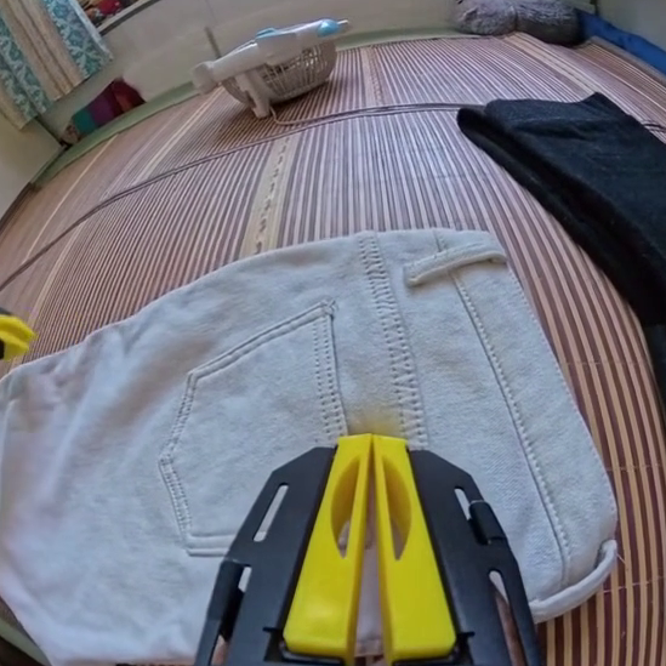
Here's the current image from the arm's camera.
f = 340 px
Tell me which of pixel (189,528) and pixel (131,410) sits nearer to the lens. pixel (189,528)
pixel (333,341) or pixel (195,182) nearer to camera pixel (333,341)
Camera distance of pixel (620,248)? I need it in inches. 10.5 in
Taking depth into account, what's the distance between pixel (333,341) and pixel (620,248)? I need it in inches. 11.7 in
